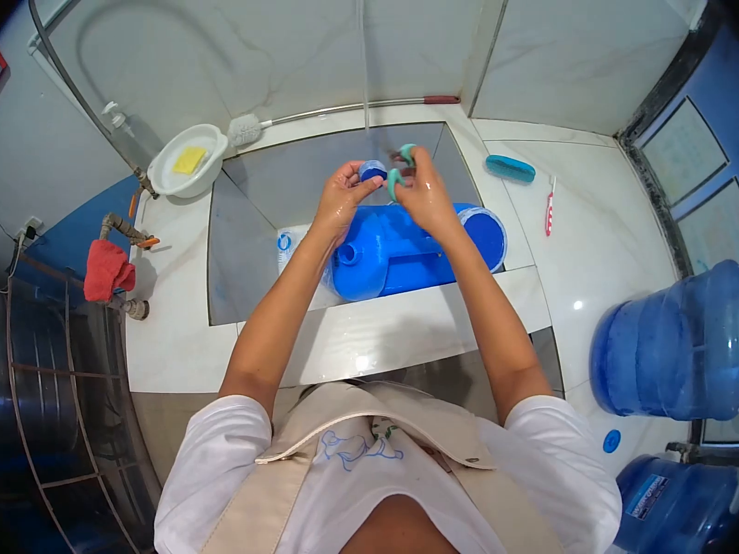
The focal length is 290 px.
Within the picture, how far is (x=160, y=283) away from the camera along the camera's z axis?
501 millimetres

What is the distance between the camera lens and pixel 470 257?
0.326 meters

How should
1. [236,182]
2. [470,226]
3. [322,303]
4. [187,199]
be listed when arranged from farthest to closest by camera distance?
[322,303], [236,182], [187,199], [470,226]

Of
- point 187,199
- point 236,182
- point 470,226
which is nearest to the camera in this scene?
point 470,226

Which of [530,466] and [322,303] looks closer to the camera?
[530,466]

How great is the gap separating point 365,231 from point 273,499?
0.372 meters

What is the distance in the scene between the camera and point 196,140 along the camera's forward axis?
0.541 meters

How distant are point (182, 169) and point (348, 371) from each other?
590 mm

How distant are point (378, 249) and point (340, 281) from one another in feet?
0.268

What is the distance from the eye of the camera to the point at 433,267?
50.6 centimetres

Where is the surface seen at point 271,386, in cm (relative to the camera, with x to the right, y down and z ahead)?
(-12.1, 13.5, 31.9)

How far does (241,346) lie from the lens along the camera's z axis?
0.321 meters

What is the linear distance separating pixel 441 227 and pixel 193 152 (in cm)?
60.5

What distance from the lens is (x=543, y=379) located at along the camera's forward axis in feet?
0.927

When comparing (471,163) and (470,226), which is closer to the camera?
(470,226)

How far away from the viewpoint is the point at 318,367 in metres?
0.466

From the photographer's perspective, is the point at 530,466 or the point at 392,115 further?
the point at 392,115

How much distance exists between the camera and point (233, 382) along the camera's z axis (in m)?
0.291

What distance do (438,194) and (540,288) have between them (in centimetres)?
33.6

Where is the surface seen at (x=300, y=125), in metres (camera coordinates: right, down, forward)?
(-0.172, -0.377, 0.622)

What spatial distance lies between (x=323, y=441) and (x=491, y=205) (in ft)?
1.769

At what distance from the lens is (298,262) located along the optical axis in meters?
0.351

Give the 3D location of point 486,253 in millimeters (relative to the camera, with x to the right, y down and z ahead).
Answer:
(211, -43, 482)
